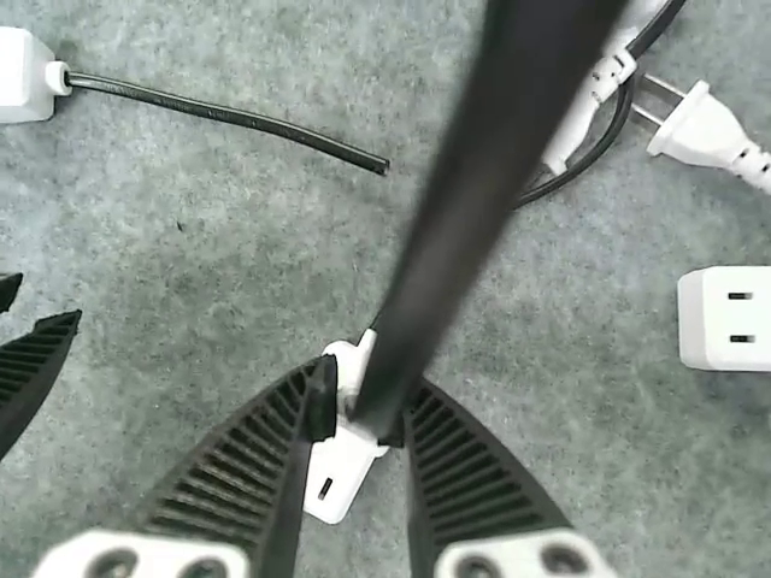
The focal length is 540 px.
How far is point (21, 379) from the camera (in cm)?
13.4
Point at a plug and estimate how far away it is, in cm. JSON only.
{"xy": [724, 301], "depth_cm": 15.2}
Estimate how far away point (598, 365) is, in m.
0.172
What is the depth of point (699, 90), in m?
0.173
